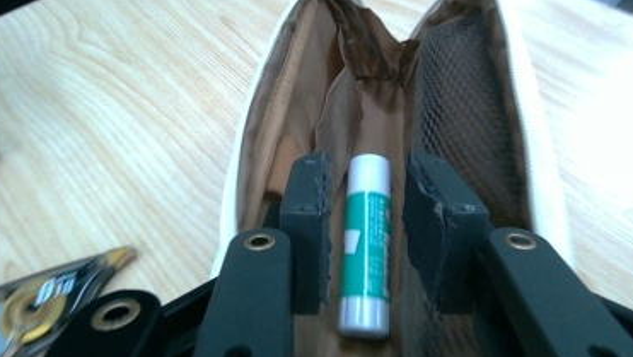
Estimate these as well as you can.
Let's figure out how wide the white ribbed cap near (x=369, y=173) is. 0.9 inches
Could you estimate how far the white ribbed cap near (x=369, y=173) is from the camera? 8.2 inches
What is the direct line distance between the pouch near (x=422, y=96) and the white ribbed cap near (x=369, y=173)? 2.0 inches
